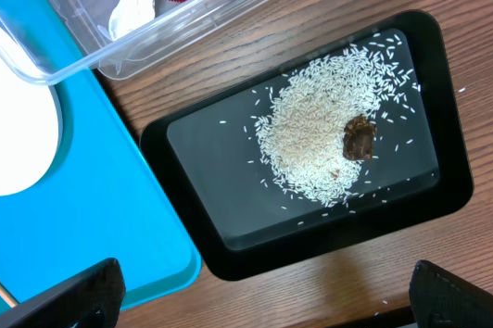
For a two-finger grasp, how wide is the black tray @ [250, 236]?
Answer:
I'd put it at 19 cm.
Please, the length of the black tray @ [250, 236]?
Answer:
close to 28 cm
